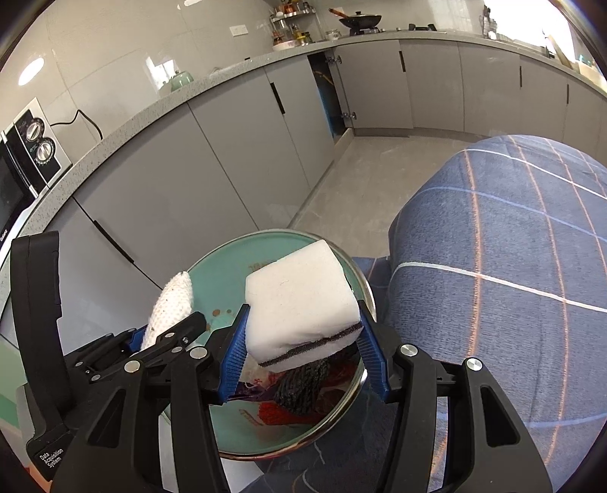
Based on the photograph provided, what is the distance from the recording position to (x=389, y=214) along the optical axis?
1045 mm

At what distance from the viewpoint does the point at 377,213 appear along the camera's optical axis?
3.505ft

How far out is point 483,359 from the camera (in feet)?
0.299

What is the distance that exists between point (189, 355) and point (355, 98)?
1.769 metres

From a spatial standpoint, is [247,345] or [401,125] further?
[401,125]

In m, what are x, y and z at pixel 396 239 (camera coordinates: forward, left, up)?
(0.197, -0.086, 0.008)

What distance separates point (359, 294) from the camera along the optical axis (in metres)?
0.172

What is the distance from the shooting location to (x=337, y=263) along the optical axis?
0.116 meters

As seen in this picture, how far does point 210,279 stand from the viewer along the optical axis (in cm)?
27.1

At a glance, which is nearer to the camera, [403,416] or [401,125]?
[403,416]

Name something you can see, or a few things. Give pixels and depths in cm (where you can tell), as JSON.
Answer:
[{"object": "smooth white foam sponge block", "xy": [300, 300], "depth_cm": 10.5}, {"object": "dark knitted scrap", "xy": [304, 387], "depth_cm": 20.0}, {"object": "blue checked fabric", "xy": [512, 266]}]

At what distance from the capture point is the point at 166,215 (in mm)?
549

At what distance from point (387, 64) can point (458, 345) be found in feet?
5.379

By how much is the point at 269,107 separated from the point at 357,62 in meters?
0.913

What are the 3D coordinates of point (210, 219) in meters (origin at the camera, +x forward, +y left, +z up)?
(0.687, 0.277, 0.093)

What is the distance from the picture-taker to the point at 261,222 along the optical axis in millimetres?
906

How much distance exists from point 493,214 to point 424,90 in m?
1.526

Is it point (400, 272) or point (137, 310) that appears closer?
point (400, 272)
